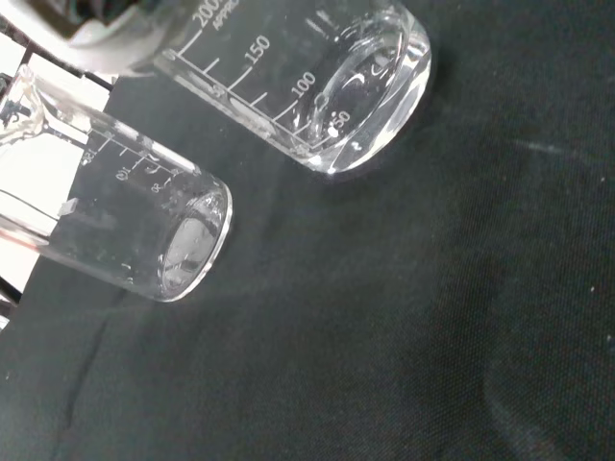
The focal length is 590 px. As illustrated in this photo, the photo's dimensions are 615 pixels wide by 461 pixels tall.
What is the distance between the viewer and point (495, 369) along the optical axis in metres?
0.13

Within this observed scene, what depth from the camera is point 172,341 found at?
0.25m

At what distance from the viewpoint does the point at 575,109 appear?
14.3 centimetres

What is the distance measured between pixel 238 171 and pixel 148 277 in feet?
0.21

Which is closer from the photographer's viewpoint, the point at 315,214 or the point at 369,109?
the point at 369,109

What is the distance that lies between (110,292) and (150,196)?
0.372ft

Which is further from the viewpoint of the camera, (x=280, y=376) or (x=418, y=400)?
(x=280, y=376)

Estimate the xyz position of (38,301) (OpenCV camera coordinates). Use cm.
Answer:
(-20.2, 5.2, 44.2)

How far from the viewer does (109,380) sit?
280mm

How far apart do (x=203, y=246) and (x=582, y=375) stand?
17.2 centimetres

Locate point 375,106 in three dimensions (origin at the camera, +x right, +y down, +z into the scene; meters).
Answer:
(0.021, -0.040, 0.186)

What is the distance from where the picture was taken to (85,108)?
23.1 cm

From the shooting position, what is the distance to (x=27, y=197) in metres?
0.21

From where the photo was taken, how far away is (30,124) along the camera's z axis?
208 millimetres

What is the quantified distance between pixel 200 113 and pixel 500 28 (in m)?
0.22

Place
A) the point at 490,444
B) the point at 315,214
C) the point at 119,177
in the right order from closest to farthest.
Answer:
the point at 490,444 → the point at 315,214 → the point at 119,177

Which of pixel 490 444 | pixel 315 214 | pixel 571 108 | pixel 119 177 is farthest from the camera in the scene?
pixel 119 177

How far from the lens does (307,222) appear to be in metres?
0.21

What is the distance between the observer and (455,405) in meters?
0.13

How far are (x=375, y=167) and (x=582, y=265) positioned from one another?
3.31 inches

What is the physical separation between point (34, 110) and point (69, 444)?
0.16m

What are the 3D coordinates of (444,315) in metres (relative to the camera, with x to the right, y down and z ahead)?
(0.033, 0.021, 0.145)
